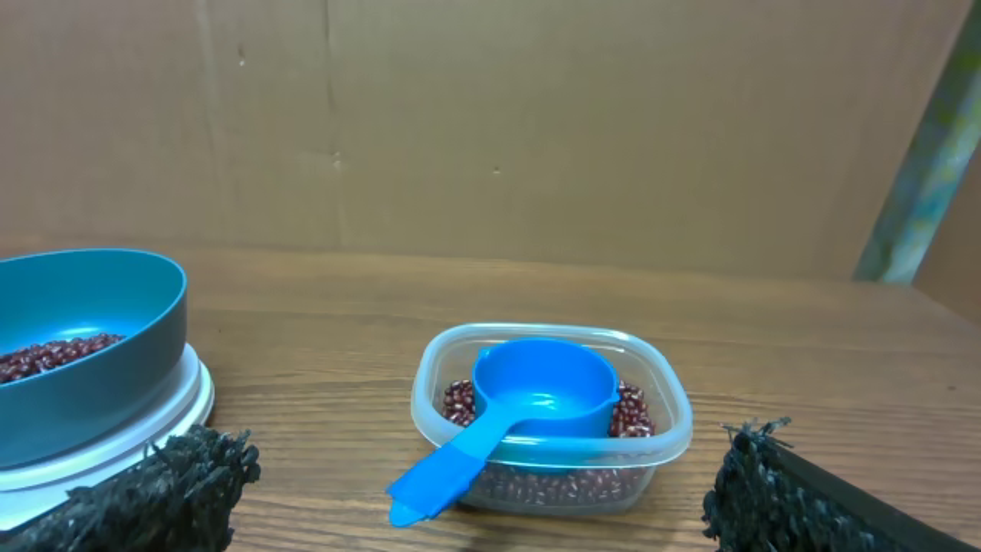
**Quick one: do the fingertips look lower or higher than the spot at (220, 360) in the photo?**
The fingertips are lower in the photo.

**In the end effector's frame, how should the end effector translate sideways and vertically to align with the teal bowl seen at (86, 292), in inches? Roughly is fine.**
The alignment correction needed for the teal bowl seen at (86, 292) in the end effector's frame is 12 in left and 4 in down.

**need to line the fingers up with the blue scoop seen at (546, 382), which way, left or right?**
Right, that's it.

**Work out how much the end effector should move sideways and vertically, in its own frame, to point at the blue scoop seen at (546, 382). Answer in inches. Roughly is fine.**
The gripper should go 2 in right and 5 in down.

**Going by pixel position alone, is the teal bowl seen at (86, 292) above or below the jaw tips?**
In the photo, the teal bowl seen at (86, 292) is above the jaw tips.

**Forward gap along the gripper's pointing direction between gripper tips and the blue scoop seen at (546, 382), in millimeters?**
Approximately 206 mm.

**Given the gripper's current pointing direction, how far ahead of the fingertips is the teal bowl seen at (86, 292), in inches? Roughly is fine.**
10 in in the pointing direction.

